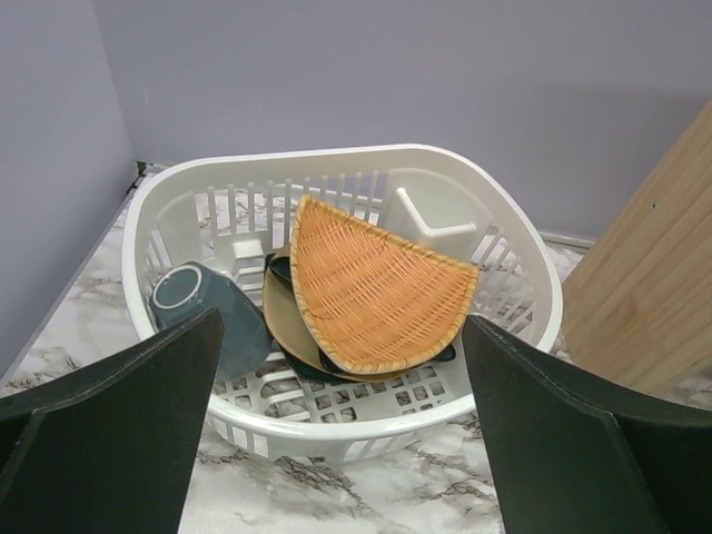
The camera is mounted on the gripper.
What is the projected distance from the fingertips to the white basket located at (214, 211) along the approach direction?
288 mm.
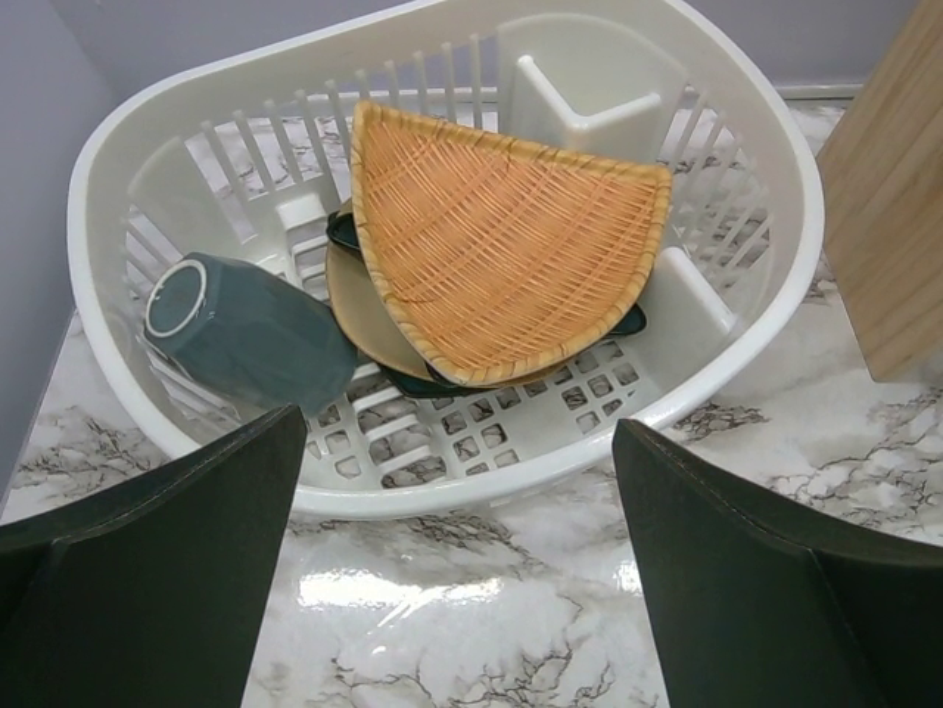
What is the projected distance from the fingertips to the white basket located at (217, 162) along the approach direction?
296 mm.
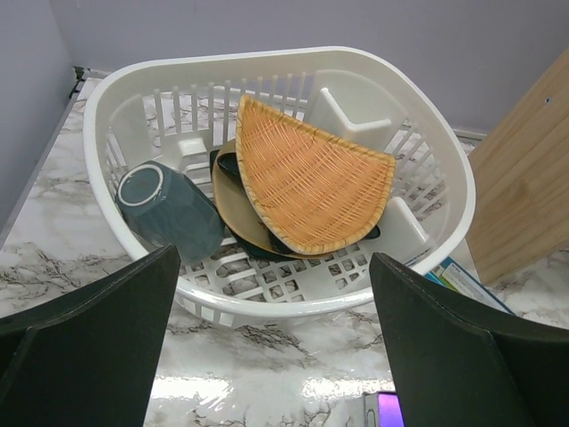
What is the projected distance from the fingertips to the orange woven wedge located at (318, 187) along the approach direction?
246 mm.
